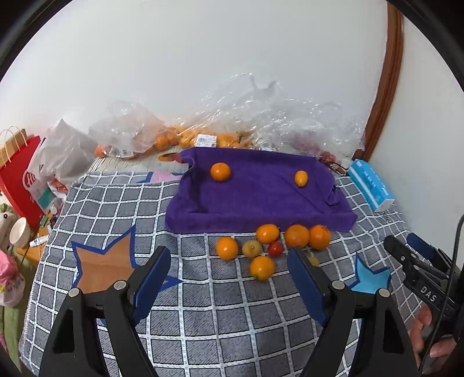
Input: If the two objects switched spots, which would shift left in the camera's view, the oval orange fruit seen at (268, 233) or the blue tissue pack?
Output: The blue tissue pack.
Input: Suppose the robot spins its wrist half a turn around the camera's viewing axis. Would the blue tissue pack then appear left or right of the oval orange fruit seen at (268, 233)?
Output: Left.
